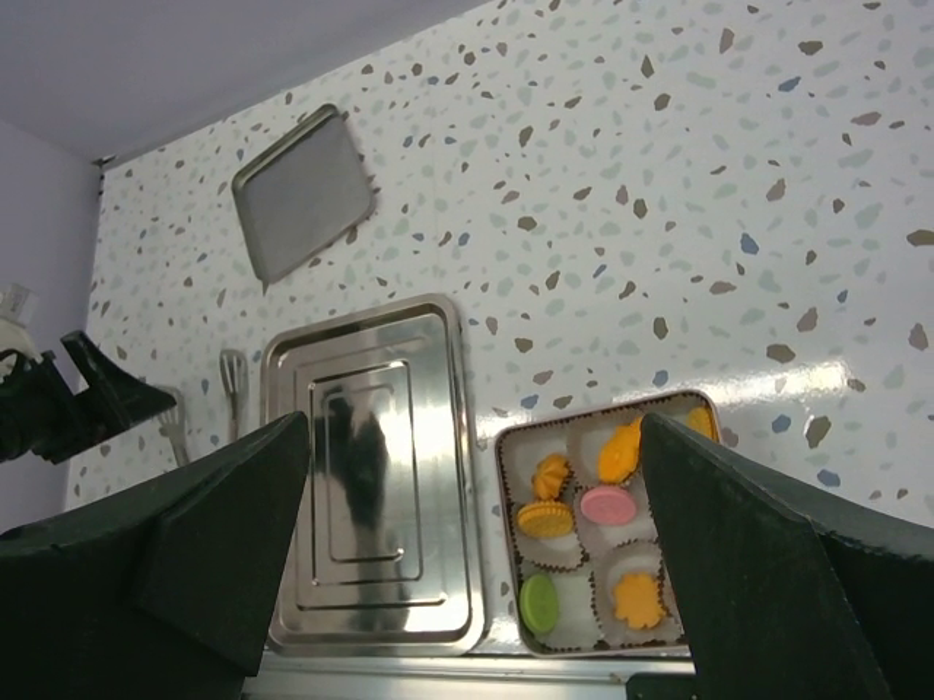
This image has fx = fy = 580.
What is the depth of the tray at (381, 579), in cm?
58.3
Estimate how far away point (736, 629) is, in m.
0.095
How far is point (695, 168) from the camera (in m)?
0.526
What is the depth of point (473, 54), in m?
0.661
